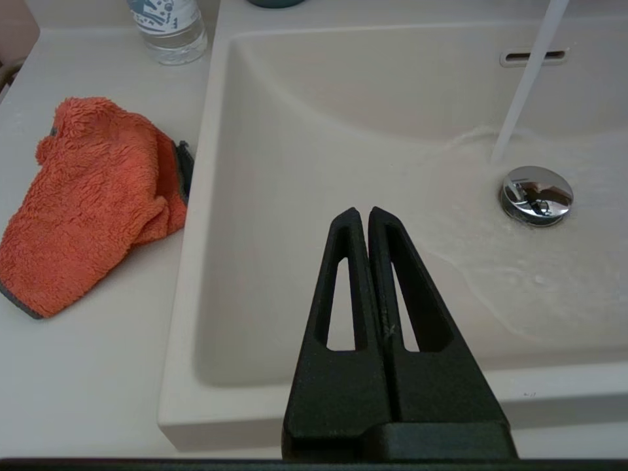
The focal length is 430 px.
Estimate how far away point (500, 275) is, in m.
0.371
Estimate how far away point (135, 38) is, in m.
0.485
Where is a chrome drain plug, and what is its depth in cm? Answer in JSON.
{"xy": [536, 195], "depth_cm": 41.8}
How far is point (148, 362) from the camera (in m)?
0.282
